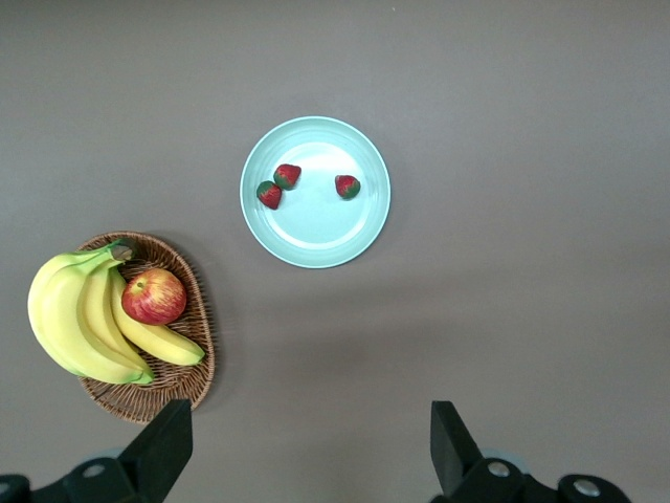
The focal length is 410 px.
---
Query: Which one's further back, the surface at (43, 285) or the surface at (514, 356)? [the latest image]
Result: The surface at (514, 356)
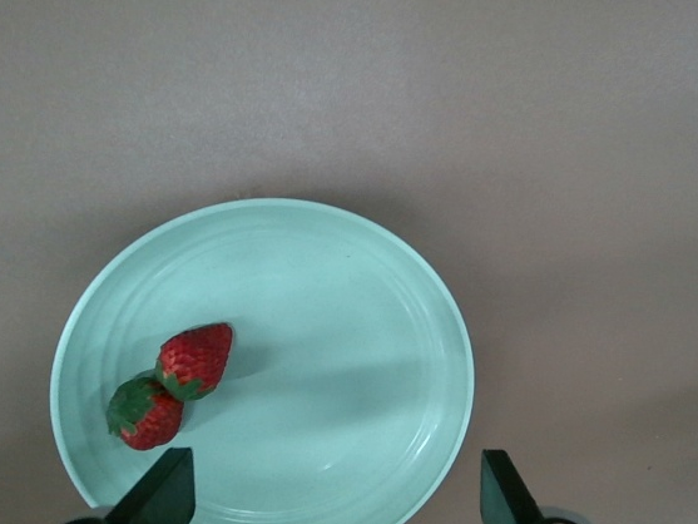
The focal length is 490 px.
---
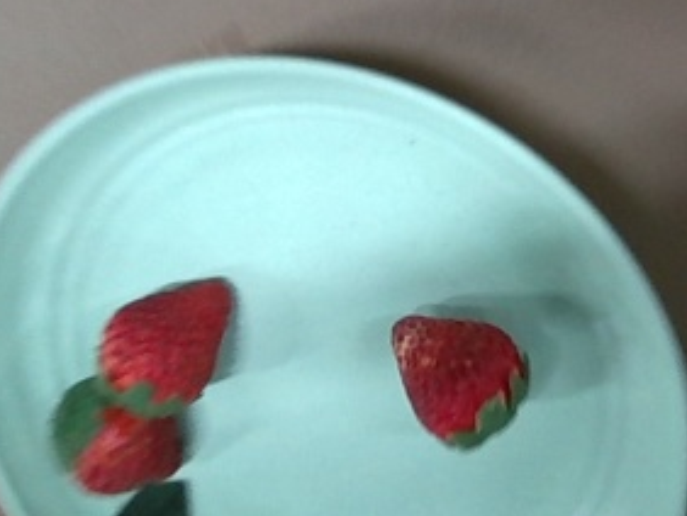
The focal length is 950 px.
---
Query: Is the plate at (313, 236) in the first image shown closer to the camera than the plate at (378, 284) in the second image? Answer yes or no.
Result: No
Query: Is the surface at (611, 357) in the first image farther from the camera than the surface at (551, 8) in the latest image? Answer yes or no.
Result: Yes
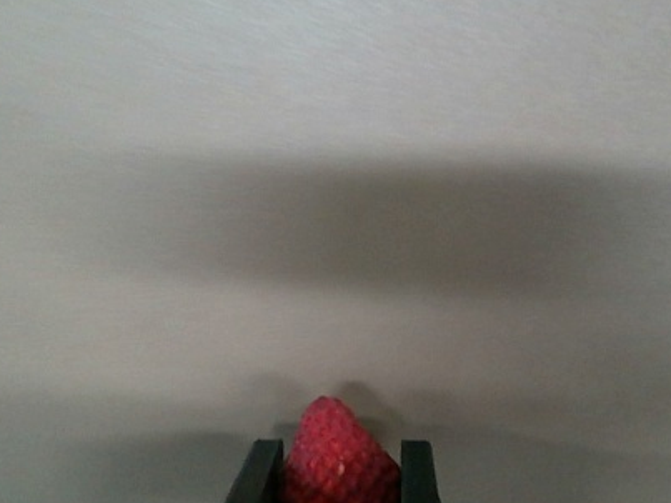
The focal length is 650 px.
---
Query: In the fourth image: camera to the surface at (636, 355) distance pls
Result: 15.6 cm
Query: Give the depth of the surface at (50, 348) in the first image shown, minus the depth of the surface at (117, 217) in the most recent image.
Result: 32.7 cm
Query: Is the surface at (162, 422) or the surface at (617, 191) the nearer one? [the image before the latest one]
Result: The surface at (617, 191)
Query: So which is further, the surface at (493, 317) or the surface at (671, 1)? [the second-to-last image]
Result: The surface at (493, 317)
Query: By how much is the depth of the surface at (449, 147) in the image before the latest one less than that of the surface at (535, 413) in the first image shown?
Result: 36.0 cm
